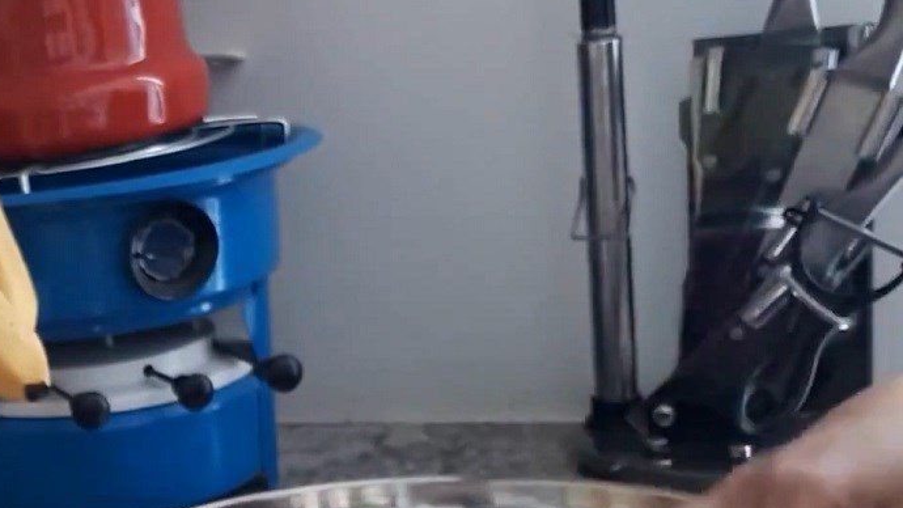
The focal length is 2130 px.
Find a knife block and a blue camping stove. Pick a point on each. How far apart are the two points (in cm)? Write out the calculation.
Knife block: pixel (751, 183), depth ≈ 126.7 cm
Blue camping stove: pixel (135, 335), depth ≈ 121.4 cm
Difference across the image ≈ 37.2 cm
Depth difference = 126.7 − 121.4 = 5.3 cm
Straight-line distance = √(difference across the image² + depth difference²) = √(37.2² + 5.3²) = 37.6 cm
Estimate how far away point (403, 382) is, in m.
1.431
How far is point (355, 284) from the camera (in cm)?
141.5
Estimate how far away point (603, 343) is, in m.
1.307
